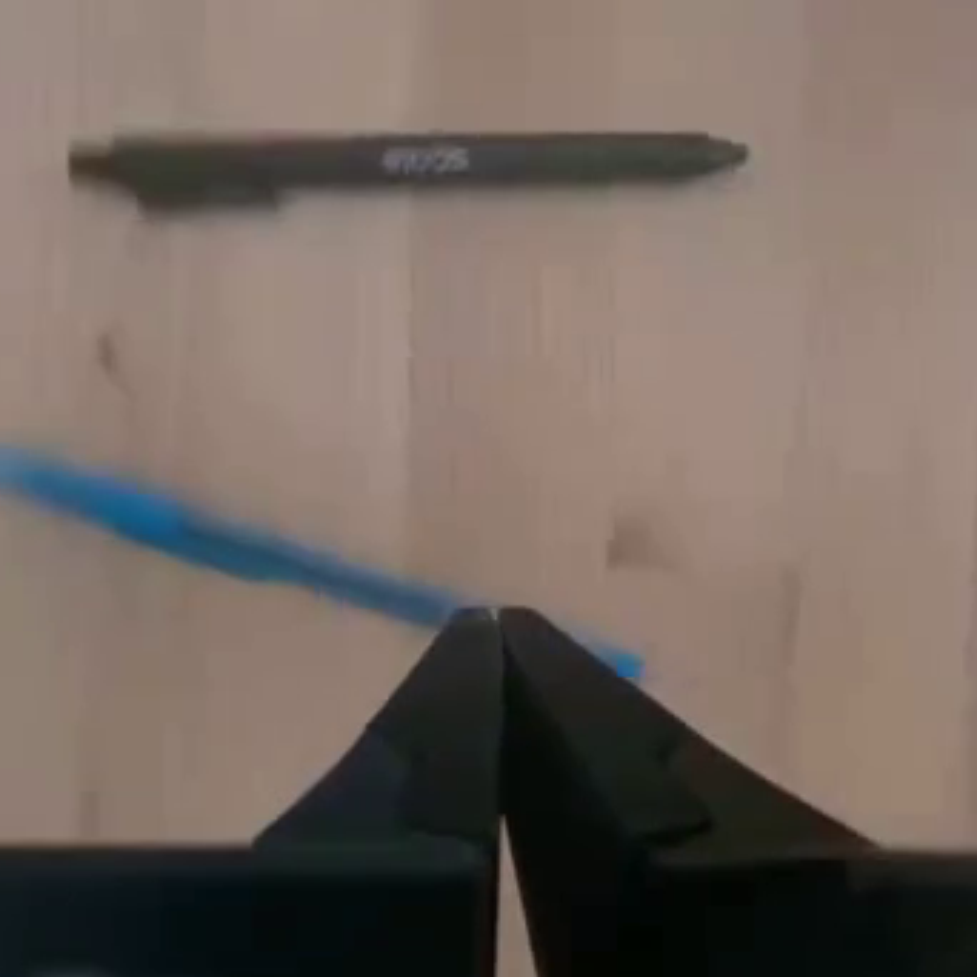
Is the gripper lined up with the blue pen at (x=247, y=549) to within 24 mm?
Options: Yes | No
No
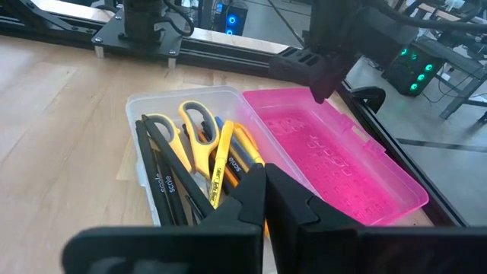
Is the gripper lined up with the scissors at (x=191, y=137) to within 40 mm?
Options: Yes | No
No
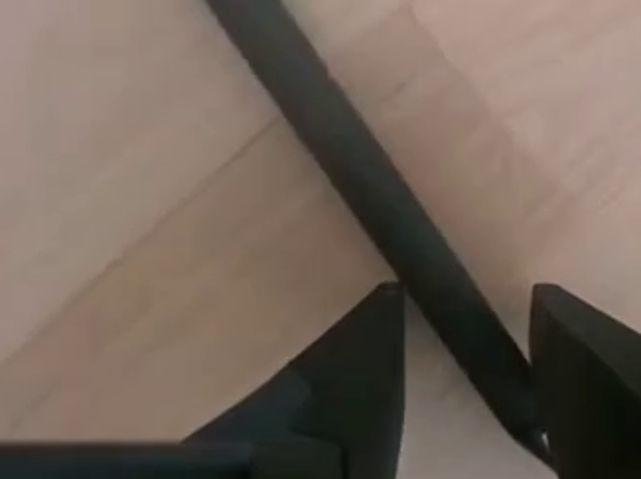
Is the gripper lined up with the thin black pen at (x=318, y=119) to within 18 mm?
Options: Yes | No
No
